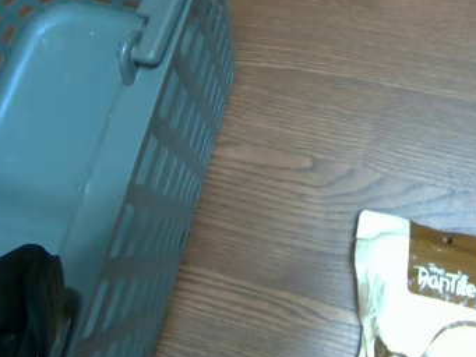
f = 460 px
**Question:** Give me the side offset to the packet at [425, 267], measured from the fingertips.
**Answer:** Right 5.0 in

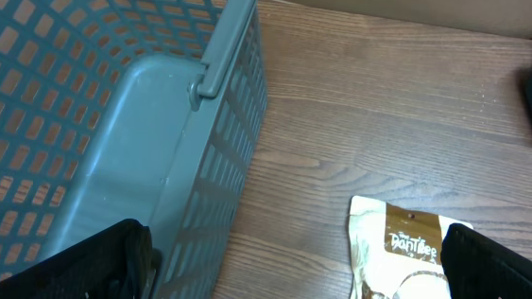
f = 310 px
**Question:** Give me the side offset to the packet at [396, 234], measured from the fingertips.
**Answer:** Right 5.0 in

